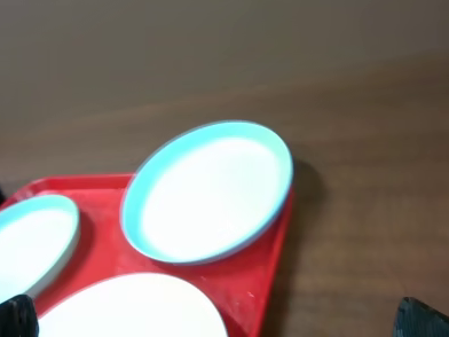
Carrying the tray @ (x=233, y=280) to the glossy white plate @ (x=135, y=331) means a horizontal move to the left in the frame.
For the glossy white plate @ (x=135, y=331) versus the tray @ (x=233, y=280) in the camera frame, the vertical direction is down.
